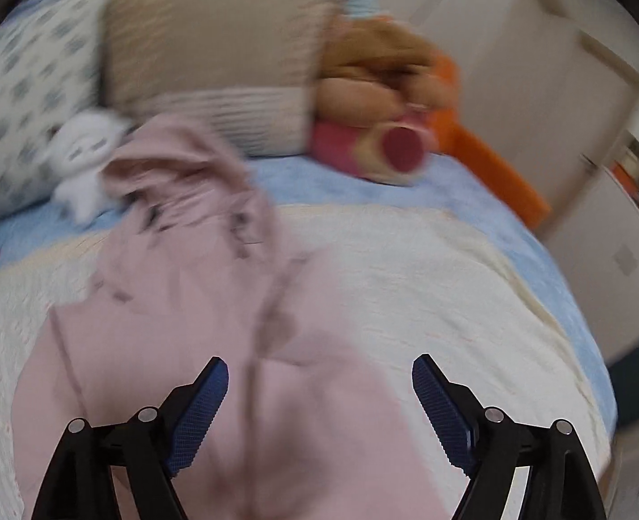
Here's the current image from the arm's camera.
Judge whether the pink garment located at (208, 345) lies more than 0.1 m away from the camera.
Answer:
yep
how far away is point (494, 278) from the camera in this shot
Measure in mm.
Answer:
I'd say 450 mm.
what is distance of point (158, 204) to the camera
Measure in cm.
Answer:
Estimated at 30.7 cm.
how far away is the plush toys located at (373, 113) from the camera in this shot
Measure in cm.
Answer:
Depth: 47.3 cm.
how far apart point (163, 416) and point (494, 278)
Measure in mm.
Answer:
That's roughly 544 mm.
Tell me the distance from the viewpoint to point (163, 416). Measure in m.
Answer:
About 0.064 m.
